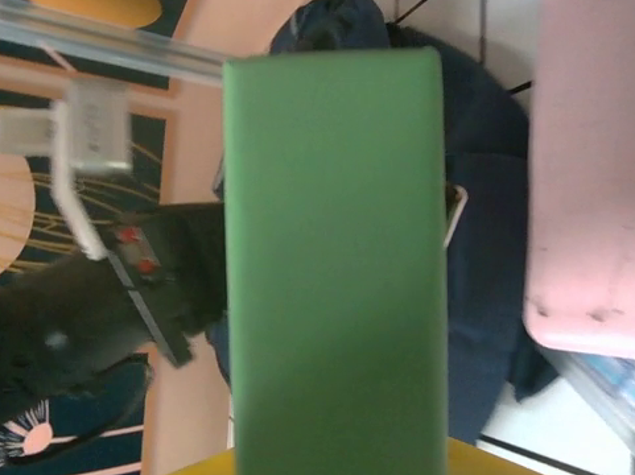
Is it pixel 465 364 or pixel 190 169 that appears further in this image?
pixel 190 169

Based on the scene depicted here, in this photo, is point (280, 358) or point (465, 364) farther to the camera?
point (465, 364)

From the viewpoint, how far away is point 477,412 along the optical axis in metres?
0.266

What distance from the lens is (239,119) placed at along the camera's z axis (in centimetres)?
5.3

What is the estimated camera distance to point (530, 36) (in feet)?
0.956

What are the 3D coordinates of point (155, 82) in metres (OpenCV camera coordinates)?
(-0.242, -0.231, 0.798)

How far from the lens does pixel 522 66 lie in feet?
0.969

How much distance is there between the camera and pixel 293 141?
5.2 centimetres

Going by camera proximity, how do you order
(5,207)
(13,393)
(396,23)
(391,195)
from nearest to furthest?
(391,195), (13,393), (396,23), (5,207)

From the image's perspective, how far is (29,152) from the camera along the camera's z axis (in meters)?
0.244

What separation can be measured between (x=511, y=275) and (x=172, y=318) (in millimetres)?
162

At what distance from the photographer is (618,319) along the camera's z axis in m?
0.184

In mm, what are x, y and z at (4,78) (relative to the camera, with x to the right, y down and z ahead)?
(-416, -211, 715)

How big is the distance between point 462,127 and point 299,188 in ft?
0.851

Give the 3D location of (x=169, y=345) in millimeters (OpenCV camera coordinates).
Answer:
(-63, 46, 224)

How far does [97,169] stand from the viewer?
9.09 inches

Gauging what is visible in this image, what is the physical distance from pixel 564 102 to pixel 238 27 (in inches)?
22.97

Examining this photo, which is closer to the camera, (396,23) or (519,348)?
(519,348)

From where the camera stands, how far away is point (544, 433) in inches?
10.01

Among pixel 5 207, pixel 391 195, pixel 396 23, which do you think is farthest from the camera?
pixel 5 207

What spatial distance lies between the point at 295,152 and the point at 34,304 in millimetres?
213

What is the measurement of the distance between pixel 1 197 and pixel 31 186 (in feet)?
0.122
